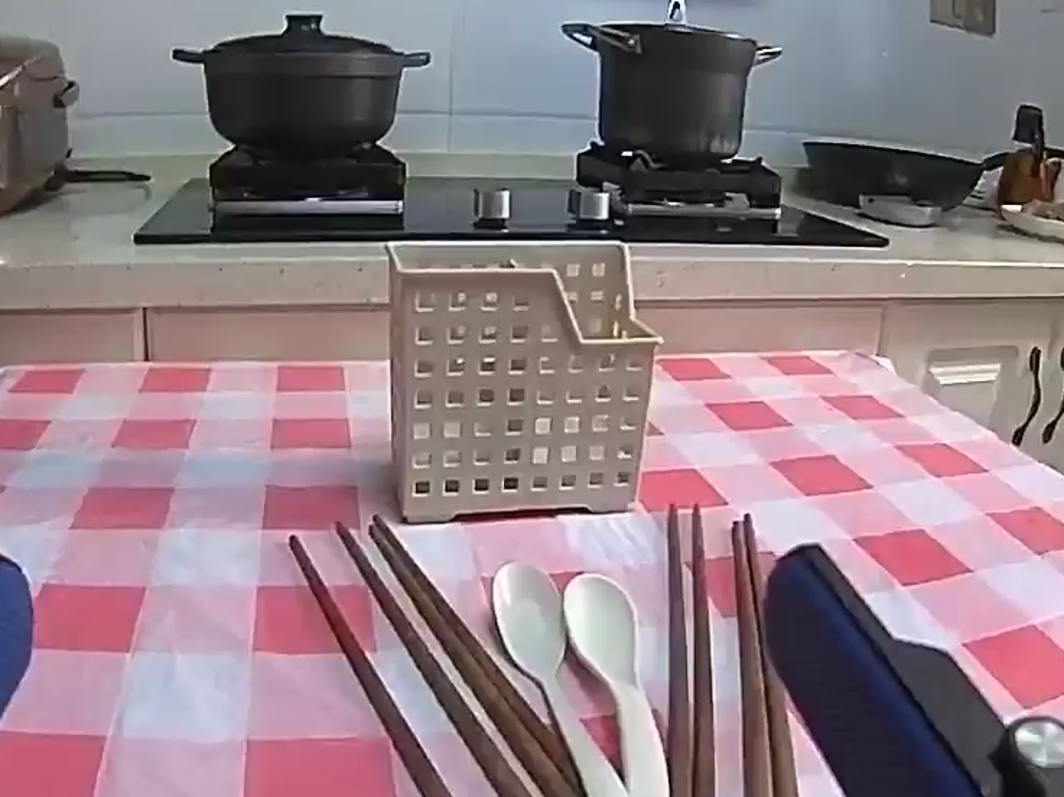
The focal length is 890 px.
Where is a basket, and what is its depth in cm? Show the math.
Position in the image: (519, 354)
Edges: (391, 383), (650, 380)
Size in the image = √((650 - 391)² + (383 - 380)²) = 259 px
Actual size ≈ 14.5 cm
Distance from the camera = focal length × actual size / size in the image = 890 × 14.5 / 259 = 49.8 cm
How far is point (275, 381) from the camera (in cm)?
73.7
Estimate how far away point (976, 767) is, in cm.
6.5
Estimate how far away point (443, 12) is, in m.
1.288
